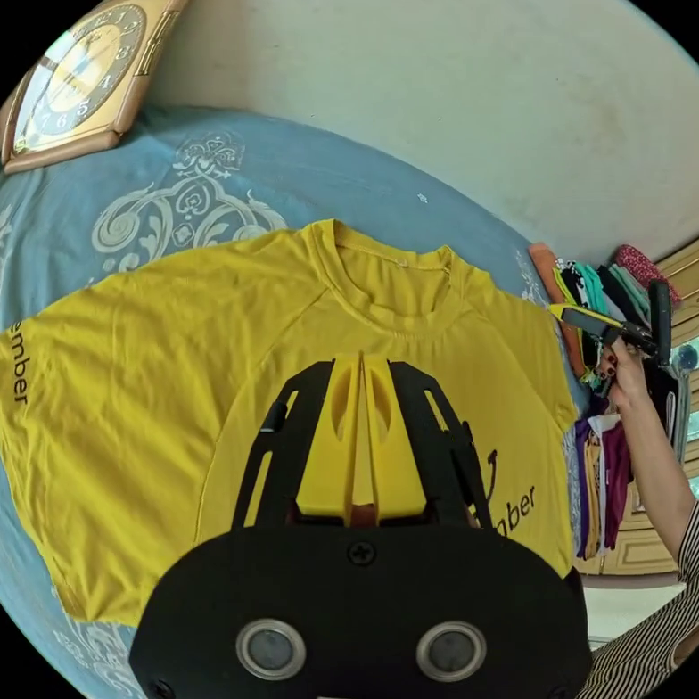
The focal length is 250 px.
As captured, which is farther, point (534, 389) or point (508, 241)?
point (508, 241)

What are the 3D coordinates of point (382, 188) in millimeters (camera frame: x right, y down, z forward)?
(61, -310, 428)

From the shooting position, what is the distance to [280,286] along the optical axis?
272 millimetres

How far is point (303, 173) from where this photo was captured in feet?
1.18

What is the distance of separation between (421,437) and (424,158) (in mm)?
701

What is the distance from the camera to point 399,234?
0.40 metres

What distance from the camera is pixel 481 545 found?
0.04 meters

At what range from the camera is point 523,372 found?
419 mm

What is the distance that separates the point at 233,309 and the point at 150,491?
19.0cm

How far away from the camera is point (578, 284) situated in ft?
1.76

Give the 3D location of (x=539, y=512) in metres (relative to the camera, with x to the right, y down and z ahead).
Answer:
(0.356, 0.301, 0.323)

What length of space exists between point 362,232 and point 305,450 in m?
0.36

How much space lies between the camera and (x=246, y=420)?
213 millimetres

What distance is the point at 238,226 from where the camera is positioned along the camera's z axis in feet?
0.93

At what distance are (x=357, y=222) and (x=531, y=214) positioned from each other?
28.02 inches

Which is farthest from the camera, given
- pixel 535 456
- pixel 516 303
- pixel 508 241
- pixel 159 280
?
pixel 508 241

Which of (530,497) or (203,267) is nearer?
(203,267)

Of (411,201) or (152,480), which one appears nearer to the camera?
(152,480)

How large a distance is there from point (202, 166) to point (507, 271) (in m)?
0.67

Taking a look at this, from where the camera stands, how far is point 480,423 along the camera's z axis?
32.7cm

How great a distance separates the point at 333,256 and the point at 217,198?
184 mm

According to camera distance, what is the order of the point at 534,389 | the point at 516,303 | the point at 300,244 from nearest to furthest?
1. the point at 300,244
2. the point at 534,389
3. the point at 516,303

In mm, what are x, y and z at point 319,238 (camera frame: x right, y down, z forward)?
(-39, -144, 309)
